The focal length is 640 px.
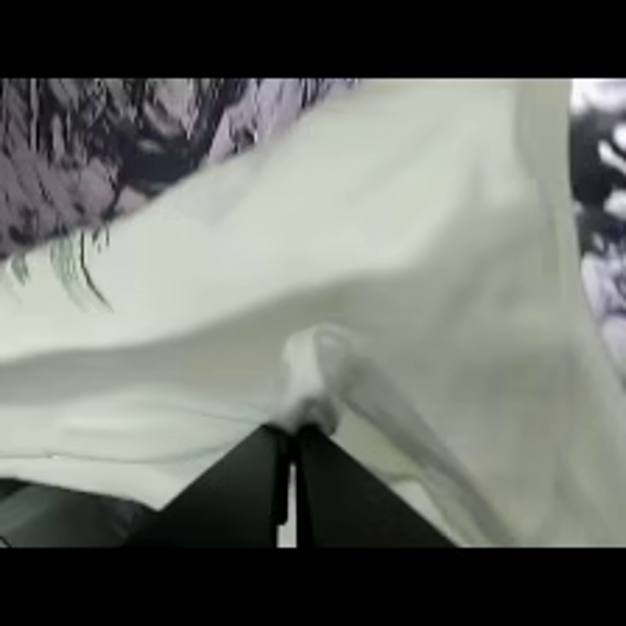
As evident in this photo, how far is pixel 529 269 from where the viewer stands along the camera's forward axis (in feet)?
0.71

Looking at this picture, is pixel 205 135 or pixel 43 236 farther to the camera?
pixel 43 236

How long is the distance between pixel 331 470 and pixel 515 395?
0.405 feet

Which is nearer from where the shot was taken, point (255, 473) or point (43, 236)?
point (255, 473)

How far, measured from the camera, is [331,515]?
11.2 cm

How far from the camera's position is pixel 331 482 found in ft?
0.40

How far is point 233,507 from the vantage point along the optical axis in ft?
0.36

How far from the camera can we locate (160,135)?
317 millimetres

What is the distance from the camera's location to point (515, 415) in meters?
0.23

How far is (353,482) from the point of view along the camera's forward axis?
0.12m

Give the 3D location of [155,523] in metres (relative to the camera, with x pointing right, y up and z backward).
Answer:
(-0.019, -0.028, -0.103)

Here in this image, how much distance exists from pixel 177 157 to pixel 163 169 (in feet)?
0.04

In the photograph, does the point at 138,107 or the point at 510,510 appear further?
the point at 138,107

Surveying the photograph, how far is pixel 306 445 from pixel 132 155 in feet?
0.79

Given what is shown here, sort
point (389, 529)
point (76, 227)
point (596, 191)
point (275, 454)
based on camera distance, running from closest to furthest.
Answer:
1. point (389, 529)
2. point (275, 454)
3. point (596, 191)
4. point (76, 227)

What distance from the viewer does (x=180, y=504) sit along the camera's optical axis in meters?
0.11

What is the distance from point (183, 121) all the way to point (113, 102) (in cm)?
5.2

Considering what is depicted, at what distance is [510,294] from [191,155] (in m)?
0.17

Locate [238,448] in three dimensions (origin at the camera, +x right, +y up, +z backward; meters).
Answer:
(-0.007, -0.022, -0.140)

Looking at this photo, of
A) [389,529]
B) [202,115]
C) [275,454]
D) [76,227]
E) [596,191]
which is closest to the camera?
[389,529]

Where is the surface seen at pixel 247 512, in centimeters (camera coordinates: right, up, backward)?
(-0.4, -2.8, -10.8)

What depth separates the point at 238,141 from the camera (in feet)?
0.93

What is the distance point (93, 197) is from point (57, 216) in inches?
1.66
